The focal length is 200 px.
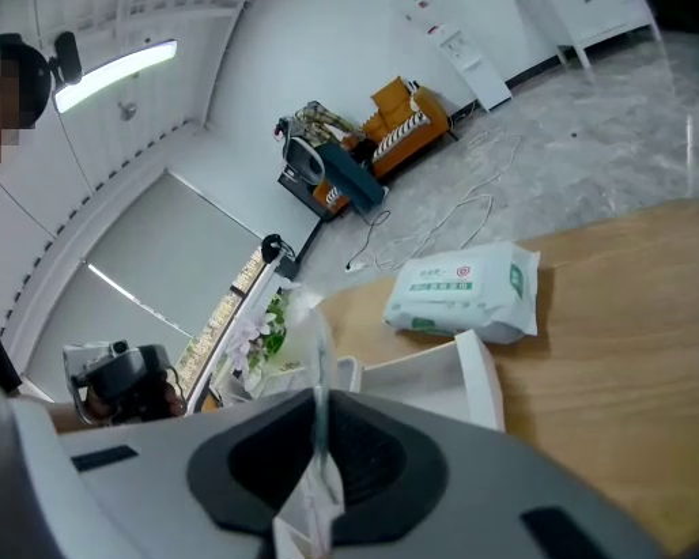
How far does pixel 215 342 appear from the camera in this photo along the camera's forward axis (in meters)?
2.390

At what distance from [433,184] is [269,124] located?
8.254ft

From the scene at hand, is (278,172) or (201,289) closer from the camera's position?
(201,289)

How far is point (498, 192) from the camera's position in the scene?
0.941 m

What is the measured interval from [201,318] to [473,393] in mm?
3044

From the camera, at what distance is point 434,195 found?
1.421m

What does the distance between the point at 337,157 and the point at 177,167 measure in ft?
8.445

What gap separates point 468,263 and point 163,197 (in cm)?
357.8

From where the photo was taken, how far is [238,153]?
9.610 ft

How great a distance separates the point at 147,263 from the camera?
1944 mm

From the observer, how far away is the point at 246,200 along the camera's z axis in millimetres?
2961

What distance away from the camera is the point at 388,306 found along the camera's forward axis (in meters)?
0.308

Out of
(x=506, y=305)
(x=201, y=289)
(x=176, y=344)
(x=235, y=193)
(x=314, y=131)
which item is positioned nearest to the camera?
(x=506, y=305)

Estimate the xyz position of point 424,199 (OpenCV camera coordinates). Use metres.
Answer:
(0.580, -0.613, 1.490)

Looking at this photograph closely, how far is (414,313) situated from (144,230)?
11.002 ft

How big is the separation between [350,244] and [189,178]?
8.792ft

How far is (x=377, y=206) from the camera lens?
85.35 inches

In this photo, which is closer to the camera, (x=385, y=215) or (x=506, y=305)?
(x=506, y=305)

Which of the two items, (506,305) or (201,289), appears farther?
(201,289)

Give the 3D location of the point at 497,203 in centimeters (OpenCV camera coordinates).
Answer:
(75.8, -39.3, 91.5)

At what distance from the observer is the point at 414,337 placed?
0.302m

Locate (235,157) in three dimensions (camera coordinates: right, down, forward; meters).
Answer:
(-1.868, -2.105, 2.890)

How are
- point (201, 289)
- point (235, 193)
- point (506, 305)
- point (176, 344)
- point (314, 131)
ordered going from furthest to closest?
point (235, 193)
point (201, 289)
point (176, 344)
point (314, 131)
point (506, 305)
